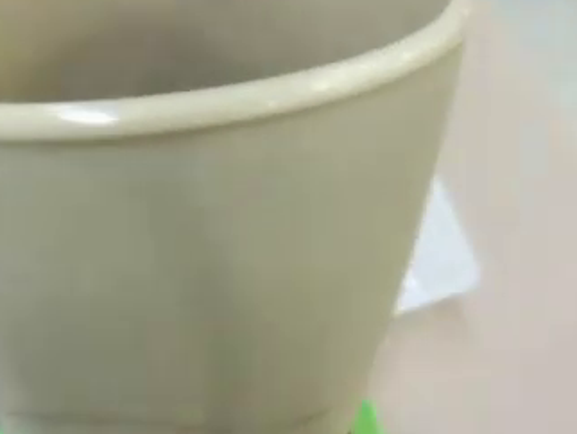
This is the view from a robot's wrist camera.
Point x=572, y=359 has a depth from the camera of 385 millimetres.
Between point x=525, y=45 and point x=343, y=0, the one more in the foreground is point x=343, y=0.
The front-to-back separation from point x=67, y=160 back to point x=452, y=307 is 356 millimetres.
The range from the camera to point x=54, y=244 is 58 millimetres.
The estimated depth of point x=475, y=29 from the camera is 524 millimetres.
